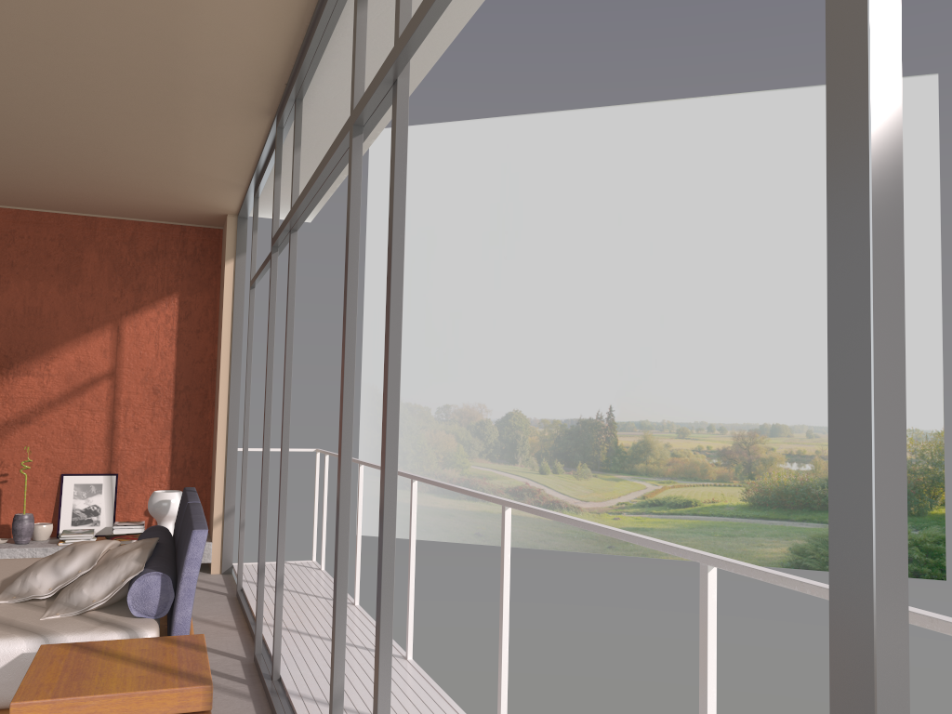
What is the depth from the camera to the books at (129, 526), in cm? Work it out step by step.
Edge pixels: (113, 524), (144, 526)
True size parallel to the image plane ≈ 27.2 cm
Size in the image = √((144 - 113)² + (526 - 524)²) = 31 px
Focal length ≈ 820 px
Distance from the camera = focal length × true size / size in the image = 820 × 27.2 / 31 = 719.5 cm
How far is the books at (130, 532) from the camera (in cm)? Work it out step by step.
Edge pixels: (113, 531), (143, 531)
True size parallel to the image plane ≈ 26.4 cm
Size in the image = 143 - 113 = 30 px
Distance from the camera = focal length × true size / size in the image = 820 × 26.4 / 30 = 721.6 cm
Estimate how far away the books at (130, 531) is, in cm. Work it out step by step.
Edge pixels: (112, 531), (144, 530)
True size parallel to the image plane ≈ 27.1 cm
Size in the image = √((144 - 112)² + (531 - 530)²) = 32 px
Distance from the camera = focal length × true size / size in the image = 820 × 27.1 / 32 = 694.4 cm
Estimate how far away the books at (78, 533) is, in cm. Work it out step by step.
Edge pixels: (58, 534), (94, 534)
True size parallel to the image plane ≈ 30.5 cm
Size in the image = 94 - 58 = 36 px
Distance from the camera = focal length × true size / size in the image = 820 × 30.5 / 36 = 694.7 cm
